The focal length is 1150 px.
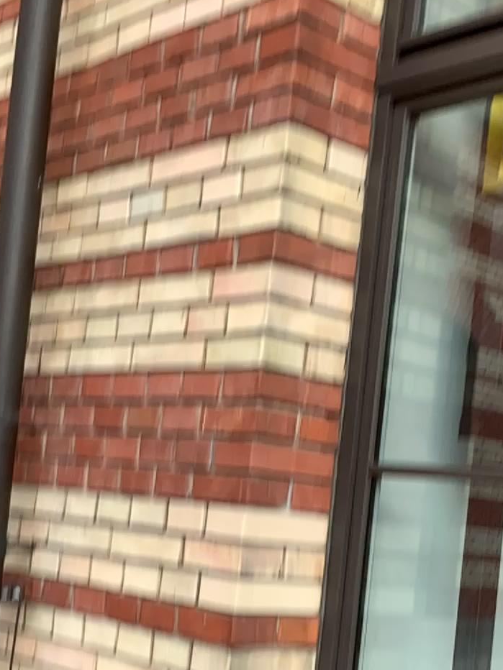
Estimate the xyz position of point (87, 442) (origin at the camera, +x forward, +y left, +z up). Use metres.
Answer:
(2.69, 0.38, -0.25)

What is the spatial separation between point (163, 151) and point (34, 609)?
1131mm

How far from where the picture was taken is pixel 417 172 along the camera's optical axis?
274 centimetres

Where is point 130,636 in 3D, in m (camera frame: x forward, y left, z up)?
(2.46, 0.26, -0.66)

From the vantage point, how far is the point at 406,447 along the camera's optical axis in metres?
2.68

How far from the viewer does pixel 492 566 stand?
105 inches

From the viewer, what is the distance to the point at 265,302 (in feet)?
7.72

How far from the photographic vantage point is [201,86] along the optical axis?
2615 mm

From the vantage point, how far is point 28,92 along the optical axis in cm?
282

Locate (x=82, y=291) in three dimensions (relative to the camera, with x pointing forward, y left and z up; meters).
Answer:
(2.80, 0.41, 0.10)

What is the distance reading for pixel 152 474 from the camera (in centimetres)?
250

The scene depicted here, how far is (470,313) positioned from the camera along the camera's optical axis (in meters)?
2.66

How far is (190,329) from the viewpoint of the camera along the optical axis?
2.50 metres
